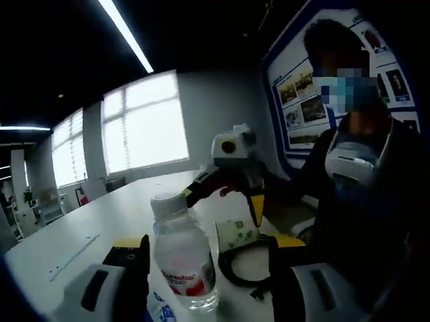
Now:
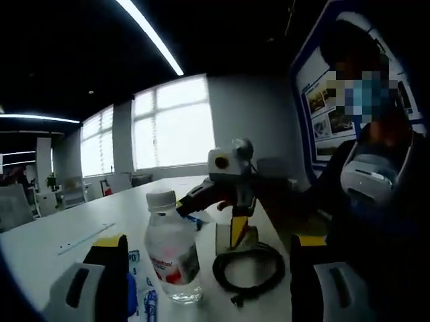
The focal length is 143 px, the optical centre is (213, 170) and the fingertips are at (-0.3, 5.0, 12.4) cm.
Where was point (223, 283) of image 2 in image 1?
[233, 280]
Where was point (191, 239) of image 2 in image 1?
[207, 244]
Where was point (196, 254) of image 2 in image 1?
[212, 259]
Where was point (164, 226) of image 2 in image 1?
[176, 233]
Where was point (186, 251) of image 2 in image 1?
[206, 259]
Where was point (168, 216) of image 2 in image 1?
[180, 222]
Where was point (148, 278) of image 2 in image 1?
[156, 292]
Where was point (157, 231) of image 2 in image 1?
[168, 239]
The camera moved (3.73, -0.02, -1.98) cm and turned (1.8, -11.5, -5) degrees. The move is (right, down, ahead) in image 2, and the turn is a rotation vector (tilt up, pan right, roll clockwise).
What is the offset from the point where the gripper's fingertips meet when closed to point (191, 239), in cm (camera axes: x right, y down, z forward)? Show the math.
Match in image 1: (207, 244)
Lens distortion: small
Without the rotation = (207, 244) rotated by (-1.8, 11.5, 5) degrees = (229, 251)
Parallax in x = 229 - 191 = 38 px
Pixels from centre = 229 - 213 = 16 px
Depth = (focal length * move right - pixels from centre * move ahead) / parallax = (143 * 3.73 - 16 * (-1.98)) / 38 = (533.39 - (-31.68)) / 38 = 565.07 / 38 = 14.9 cm
Right of the camera: about -2.6 cm
Down from the camera: about 8.0 cm
From the fingertips = (right, down, depth) - fingertips = (-2.6, 8.0, 14.9) - (-0.3, 5.0, 12.4) = (-2.3, 3.0, 2.5) cm
Between the fingers? no
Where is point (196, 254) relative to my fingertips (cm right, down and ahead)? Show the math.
Match in image 1: (212, 259)
Lens distortion: large, but it mostly cancels out here
Without the rotation = (212, 259) rotated by (-1.8, 11.5, 5) degrees = (233, 267)
Parallax in x = 233 - 196 = 37 px
Pixels from centre = 233 - 213 = 20 px
Depth = (focal length * move right - pixels from centre * move ahead) / parallax = (143 * 3.73 - 20 * (-1.98)) / 37 = (533.39 - (-39.6)) / 37 = 572.99 / 37 = 15.5 cm
Right of the camera: about -2.1 cm
Down from the camera: about 10.5 cm
From the fingertips = (right, down, depth) - fingertips = (-2.1, 10.5, 15.5) - (-0.3, 5.0, 12.4) = (-1.8, 5.5, 3.1) cm
Between the fingers? no
